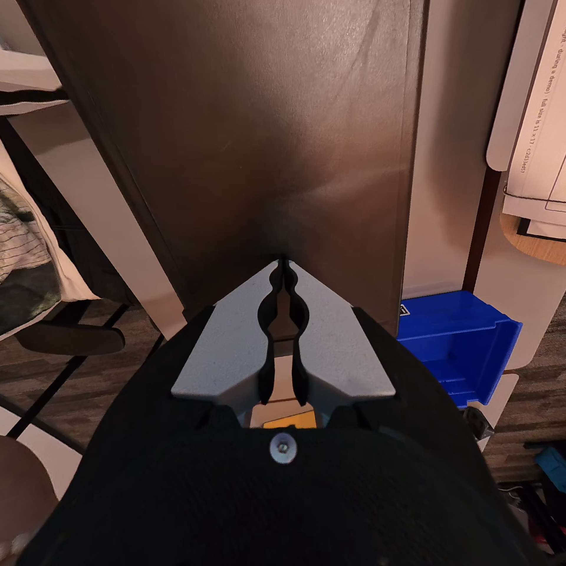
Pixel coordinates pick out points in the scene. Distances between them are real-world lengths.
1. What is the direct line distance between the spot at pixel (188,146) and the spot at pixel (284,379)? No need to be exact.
55 centimetres
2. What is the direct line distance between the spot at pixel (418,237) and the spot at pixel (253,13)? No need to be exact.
36 centimetres
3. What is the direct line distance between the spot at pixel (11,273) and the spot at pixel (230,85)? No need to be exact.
50 centimetres
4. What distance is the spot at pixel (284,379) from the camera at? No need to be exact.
57 centimetres
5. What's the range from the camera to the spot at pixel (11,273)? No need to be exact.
38 centimetres
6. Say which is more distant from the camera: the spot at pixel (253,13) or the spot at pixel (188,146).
the spot at pixel (188,146)
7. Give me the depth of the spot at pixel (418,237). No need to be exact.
37 centimetres
